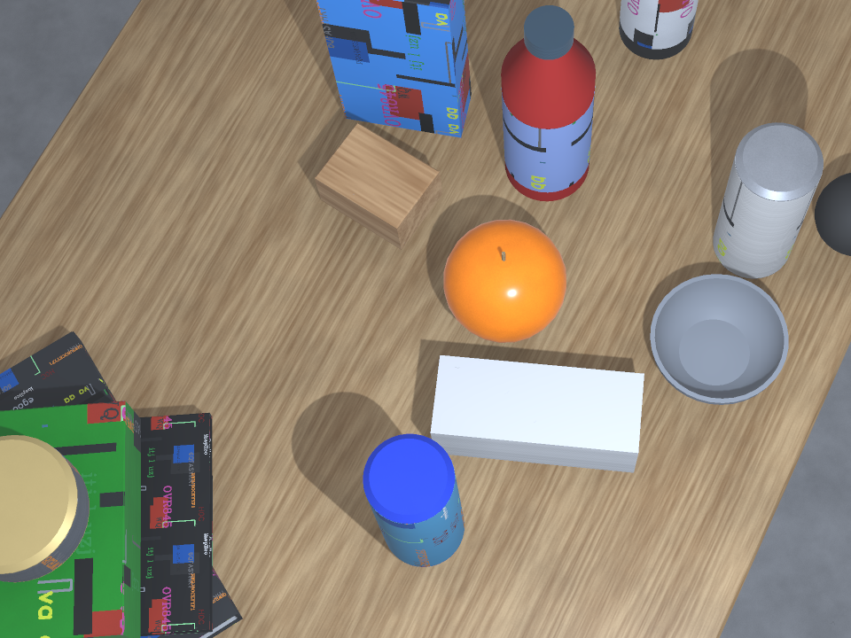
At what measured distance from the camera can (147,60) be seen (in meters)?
1.14

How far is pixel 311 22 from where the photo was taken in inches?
44.88

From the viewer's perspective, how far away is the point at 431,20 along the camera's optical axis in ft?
3.13

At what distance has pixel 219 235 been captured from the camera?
108.4 cm

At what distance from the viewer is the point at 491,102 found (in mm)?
1107

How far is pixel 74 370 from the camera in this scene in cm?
103.5

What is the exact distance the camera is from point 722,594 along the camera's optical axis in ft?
3.19

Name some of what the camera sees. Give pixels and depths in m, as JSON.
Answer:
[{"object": "block", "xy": [379, 185], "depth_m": 1.047}]

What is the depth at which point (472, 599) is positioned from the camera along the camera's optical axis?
3.224 feet

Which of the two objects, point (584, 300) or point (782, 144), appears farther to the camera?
point (584, 300)

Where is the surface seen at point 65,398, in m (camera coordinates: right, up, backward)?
(-0.242, -0.053, -1.028)

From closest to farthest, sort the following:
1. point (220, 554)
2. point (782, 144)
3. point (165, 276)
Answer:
1. point (782, 144)
2. point (220, 554)
3. point (165, 276)

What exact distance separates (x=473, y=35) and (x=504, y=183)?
12.3 centimetres

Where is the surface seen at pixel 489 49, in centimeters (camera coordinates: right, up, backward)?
(4.7, 19.8, -112.2)

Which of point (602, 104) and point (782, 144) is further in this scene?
point (602, 104)

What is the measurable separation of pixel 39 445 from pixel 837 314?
20.79 inches

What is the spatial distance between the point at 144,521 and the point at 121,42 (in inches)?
14.82

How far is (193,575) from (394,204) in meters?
0.28
